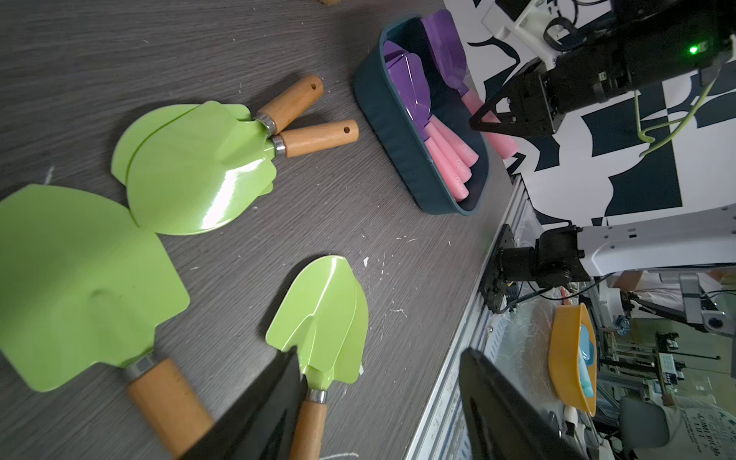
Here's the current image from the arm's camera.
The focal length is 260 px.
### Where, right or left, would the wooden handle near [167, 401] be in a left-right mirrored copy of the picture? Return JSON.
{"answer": "right"}

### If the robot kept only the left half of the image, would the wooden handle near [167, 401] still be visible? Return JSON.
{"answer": "yes"}

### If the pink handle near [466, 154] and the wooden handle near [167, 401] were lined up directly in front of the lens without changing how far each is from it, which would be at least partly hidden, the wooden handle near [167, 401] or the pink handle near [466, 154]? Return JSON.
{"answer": "the pink handle"}

